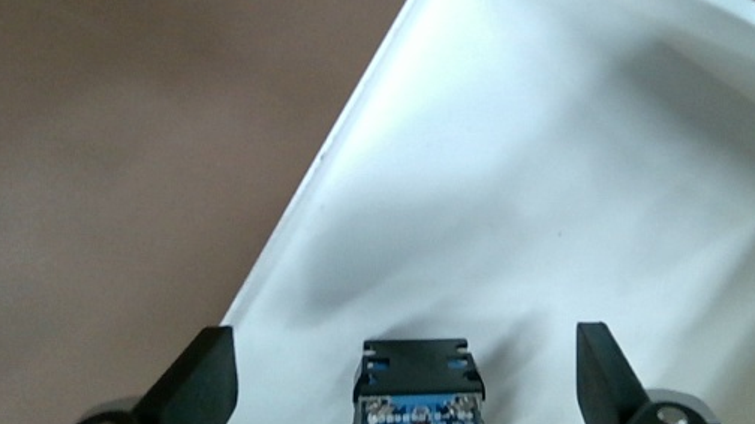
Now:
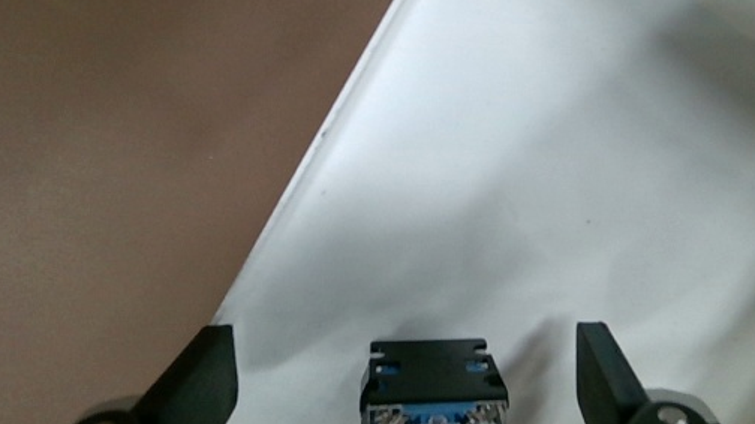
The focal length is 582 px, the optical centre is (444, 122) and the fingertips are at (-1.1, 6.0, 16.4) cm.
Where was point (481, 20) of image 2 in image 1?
[463, 53]
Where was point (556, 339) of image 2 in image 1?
[531, 339]
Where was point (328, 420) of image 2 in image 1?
[325, 409]
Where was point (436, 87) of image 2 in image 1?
[423, 114]
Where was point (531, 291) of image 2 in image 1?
[507, 297]
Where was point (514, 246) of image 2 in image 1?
[493, 257]
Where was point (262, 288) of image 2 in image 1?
[266, 292]
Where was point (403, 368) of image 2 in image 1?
[392, 364]
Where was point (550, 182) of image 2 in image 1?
[525, 197]
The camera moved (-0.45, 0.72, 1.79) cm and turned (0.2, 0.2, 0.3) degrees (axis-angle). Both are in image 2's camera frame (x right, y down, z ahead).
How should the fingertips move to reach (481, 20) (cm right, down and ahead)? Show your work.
In image 1: (463, 53)
Lens distortion: small
Corrected for the turn = (463, 53) rotated by (-0.2, -0.2, -0.3) degrees = (461, 55)
Disparity in y = 55 − 20 = 35 px
Pixels from centre = 55 − 122 = -67 px
Depth = (focal length × move down − pixels from centre × move ahead) ÷ disparity = (582 × 0.72 − (-67) × 1.79) ÷ 35 = (419.04 − (-119.93)) ÷ 35 = 538.97 ÷ 35 = 15.4 cm
Right of the camera = (x − centre x) × depth ÷ focal length = (481 − 444) × 15.4 ÷ 582 = 1.0 cm
Down from the camera = (y − centre y) × depth ÷ focal length = (20 − 122) × 15.4 ÷ 582 = -2.7 cm
From the fingertips = (right, down, depth) − fingertips = (1.0, -2.7, 15.4) − (-1.1, 6.0, 16.4) = (2.1, -8.7, -1.0) cm
Would closing now pinch that exact spot? no
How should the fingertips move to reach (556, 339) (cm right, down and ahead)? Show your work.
In image 1: (531, 339)
Lens distortion: small
Corrected for the turn = (531, 339) rotated by (-0.2, -0.2, -0.3) degrees = (530, 341)
Disparity in x = 530 − 556 = -26 px
Pixels from centre = 530 − 444 = 86 px
Depth = (focal length × move right − pixels from centre × move ahead) ÷ disparity = (582 × (-0.45) − 86 × 1.79) ÷ (-26) = (-261.9 − 153.94) ÷ (-26) = -415.84 ÷ (-26) = 16.0 cm
Right of the camera = (x − centre x) × depth ÷ focal length = (556 − 444) × 16.0 ÷ 582 = 3.1 cm
Down from the camera = (y − centre y) × depth ÷ focal length = (339 − 122) × 16.0 ÷ 582 = 6.0 cm
From the fingertips = (right, down, depth) − fingertips = (3.1, 6.0, 16.0) − (-1.1, 6.0, 16.4) = (4.2, 0.0, -0.4) cm
Would closing now pinch that exact spot? maybe
